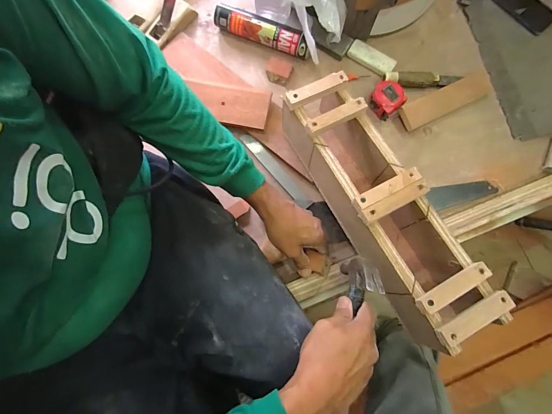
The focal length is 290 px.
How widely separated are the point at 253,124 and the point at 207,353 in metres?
0.41

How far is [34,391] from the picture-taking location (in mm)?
345

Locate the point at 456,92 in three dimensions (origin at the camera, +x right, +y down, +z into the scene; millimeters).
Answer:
(373, -236, 606)

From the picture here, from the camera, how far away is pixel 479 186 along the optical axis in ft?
1.93

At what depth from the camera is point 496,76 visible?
1.974 feet

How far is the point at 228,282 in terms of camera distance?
1.326ft

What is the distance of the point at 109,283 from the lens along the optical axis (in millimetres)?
346

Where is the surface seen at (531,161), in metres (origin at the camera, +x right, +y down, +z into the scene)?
(0.519, -0.093, 0.598)

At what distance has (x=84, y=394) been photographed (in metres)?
0.36

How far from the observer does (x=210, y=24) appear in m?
0.65

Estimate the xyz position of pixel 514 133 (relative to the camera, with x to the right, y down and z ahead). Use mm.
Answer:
(495, -152, 609)

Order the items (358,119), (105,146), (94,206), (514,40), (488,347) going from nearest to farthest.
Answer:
(94,206)
(105,146)
(358,119)
(514,40)
(488,347)

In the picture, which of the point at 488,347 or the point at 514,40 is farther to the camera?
the point at 488,347

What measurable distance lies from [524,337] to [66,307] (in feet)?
3.44

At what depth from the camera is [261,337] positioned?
1.284 ft

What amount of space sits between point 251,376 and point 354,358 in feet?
0.46

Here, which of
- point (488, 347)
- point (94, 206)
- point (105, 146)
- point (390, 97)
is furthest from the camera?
point (488, 347)

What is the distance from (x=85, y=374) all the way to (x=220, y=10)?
0.67 meters

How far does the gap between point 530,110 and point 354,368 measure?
639mm

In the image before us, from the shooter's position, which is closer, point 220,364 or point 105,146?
point 105,146

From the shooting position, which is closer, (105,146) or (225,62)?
(105,146)

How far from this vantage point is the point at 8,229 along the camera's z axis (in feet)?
0.66

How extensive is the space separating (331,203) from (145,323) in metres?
0.35
